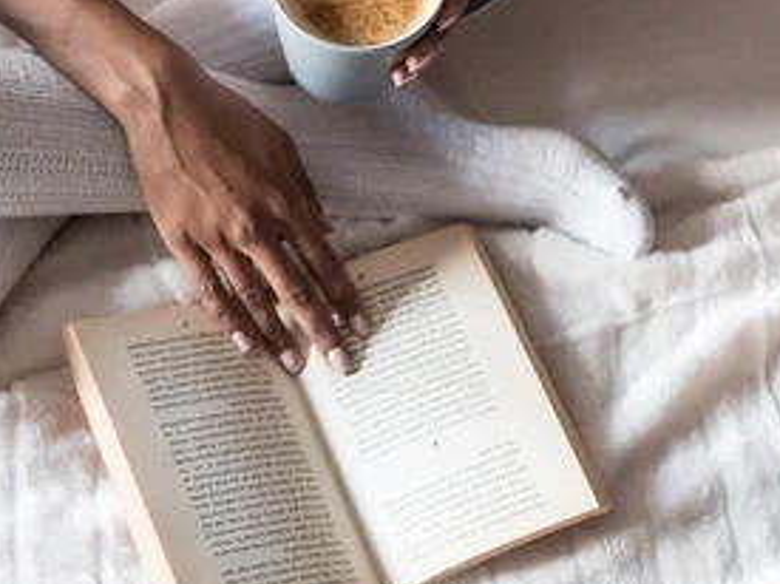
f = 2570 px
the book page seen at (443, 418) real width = 0.11 m.
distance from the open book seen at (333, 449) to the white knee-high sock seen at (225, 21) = 0.22 m.
